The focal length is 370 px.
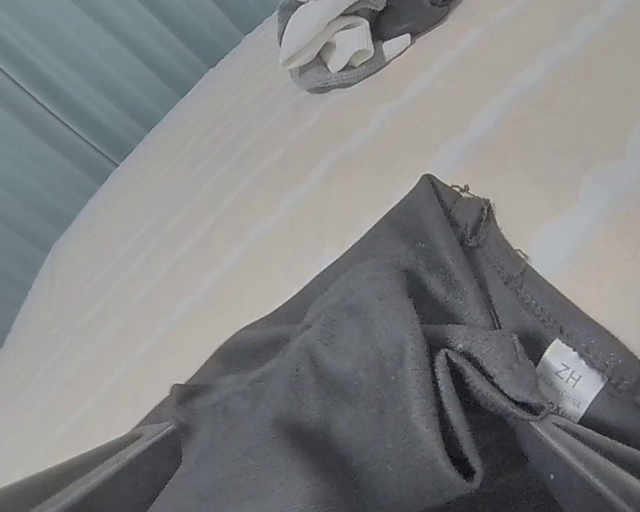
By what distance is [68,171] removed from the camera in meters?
1.482

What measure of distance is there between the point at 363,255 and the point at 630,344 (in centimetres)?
10.3

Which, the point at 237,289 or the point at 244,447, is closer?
the point at 244,447

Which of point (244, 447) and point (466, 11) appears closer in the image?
point (244, 447)

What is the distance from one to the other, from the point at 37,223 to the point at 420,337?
2.066 m

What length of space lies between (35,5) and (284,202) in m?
1.607

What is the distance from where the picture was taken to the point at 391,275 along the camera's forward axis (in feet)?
0.402

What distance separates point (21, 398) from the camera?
0.479 metres

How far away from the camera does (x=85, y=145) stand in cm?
143.3

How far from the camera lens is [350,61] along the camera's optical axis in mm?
277

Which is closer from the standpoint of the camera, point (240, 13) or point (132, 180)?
point (132, 180)

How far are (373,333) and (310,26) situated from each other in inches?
10.43

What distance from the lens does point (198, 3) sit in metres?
1.206

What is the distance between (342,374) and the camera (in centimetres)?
10.9

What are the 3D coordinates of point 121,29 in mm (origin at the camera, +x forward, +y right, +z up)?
(1192, -772, 860)

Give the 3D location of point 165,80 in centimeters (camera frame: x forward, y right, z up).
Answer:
(136.1, -63.0, 70.3)

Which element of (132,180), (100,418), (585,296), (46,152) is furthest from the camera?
(46,152)

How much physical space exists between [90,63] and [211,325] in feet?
5.061

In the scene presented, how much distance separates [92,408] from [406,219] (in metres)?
0.301

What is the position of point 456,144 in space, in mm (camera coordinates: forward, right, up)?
(173, 68, 55)

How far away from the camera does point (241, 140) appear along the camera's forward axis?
0.393 metres

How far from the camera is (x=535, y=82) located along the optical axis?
159 mm

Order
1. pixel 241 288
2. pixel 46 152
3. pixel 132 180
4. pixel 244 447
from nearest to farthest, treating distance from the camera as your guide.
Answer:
pixel 244 447, pixel 241 288, pixel 132 180, pixel 46 152
